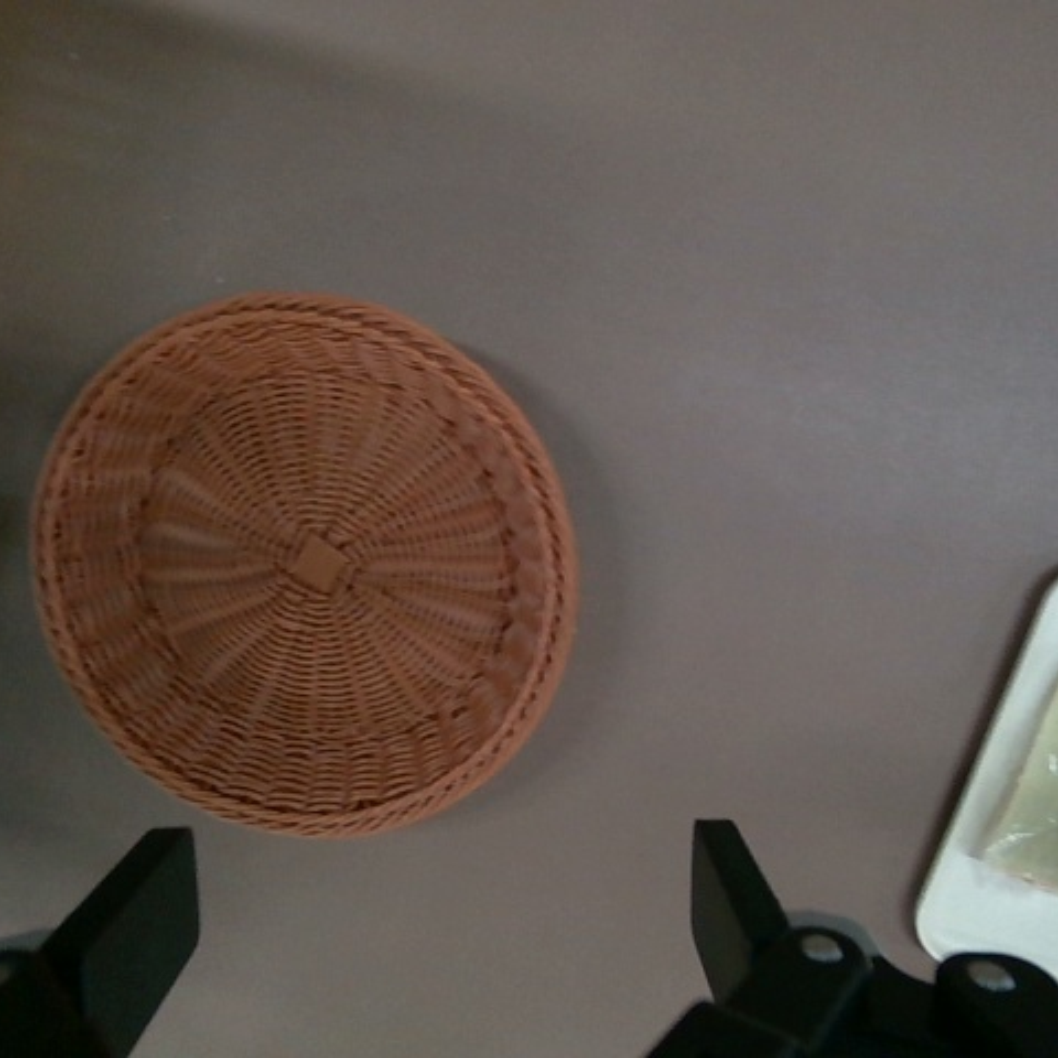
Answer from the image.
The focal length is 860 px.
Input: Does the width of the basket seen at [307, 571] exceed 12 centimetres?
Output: Yep.
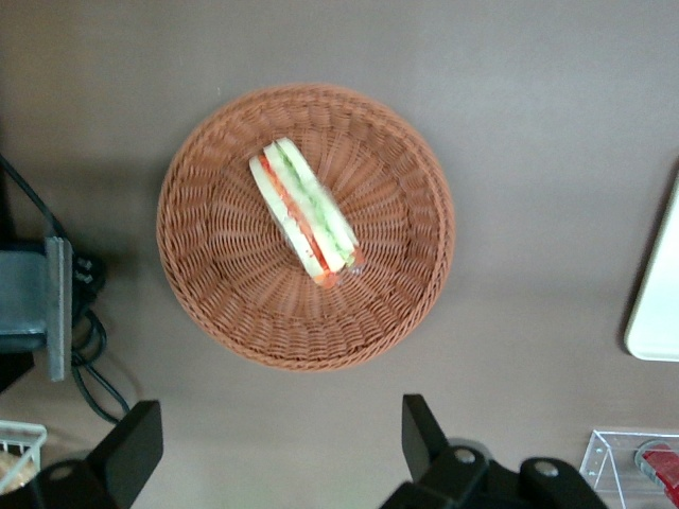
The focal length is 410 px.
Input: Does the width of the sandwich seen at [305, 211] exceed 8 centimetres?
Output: Nope.
